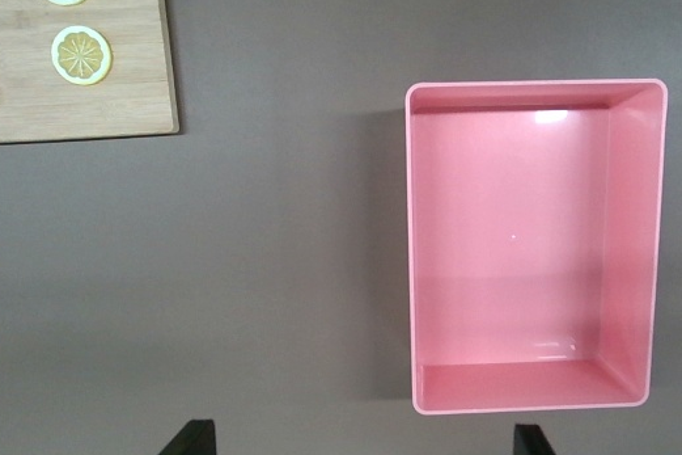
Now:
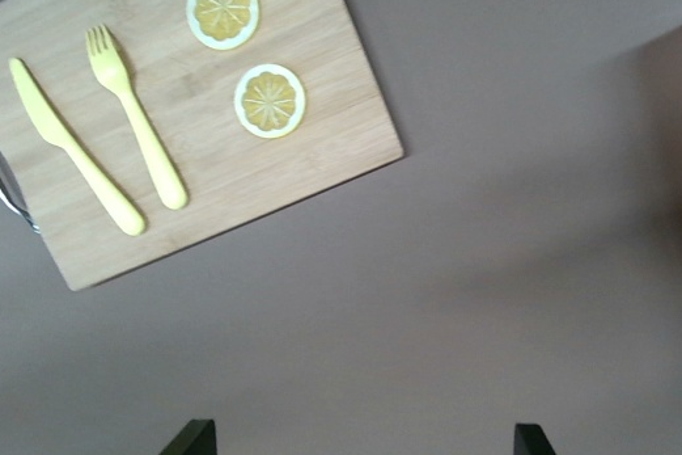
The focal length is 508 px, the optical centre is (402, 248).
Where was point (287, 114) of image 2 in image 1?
[91, 70]
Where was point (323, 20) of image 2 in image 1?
[140, 11]
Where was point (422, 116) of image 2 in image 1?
[200, 108]
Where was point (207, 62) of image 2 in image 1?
[39, 7]
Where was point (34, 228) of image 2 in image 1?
out of view
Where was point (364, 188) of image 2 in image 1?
[141, 146]
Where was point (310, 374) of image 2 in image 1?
[57, 279]
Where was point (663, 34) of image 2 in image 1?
[385, 110]
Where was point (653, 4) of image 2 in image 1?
[384, 88]
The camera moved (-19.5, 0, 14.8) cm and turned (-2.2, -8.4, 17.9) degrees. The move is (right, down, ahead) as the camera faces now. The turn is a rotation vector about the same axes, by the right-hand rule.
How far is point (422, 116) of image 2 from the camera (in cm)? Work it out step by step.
Match in image 1: (200, 108)
Lens distortion: small
Without the rotation = (200, 108) rotated by (2.2, 8.4, -17.9) degrees = (246, 150)
Parallax in x = 246 − 422 = -176 px
Pixels from centre = 246 − 402 = -156 px
Depth = (focal length × move right − pixels from centre × move ahead) ÷ parallax = (508 × (-19.5) − (-156) × 14.8) ÷ (-176) = (-9906 − (-2308.8)) ÷ (-176) = -7597.2 ÷ (-176) = 43.2 cm
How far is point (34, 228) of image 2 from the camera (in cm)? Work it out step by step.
Match in image 1: out of view, so can't triangulate
Depth ≈ 45.6 cm
